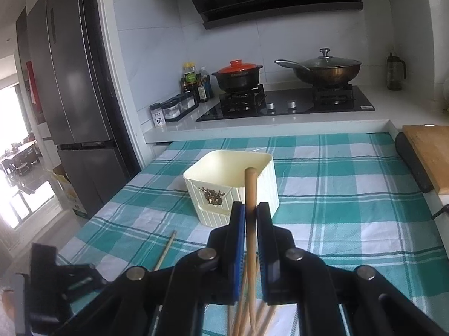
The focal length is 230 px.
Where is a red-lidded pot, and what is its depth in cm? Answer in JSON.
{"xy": [239, 77], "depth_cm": 103.3}
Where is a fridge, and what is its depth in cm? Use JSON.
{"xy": [75, 114], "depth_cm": 104.9}
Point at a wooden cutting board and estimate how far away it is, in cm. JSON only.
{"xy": [432, 143], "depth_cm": 45.8}
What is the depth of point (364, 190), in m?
0.493
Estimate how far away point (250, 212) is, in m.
0.118
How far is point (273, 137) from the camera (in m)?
0.831
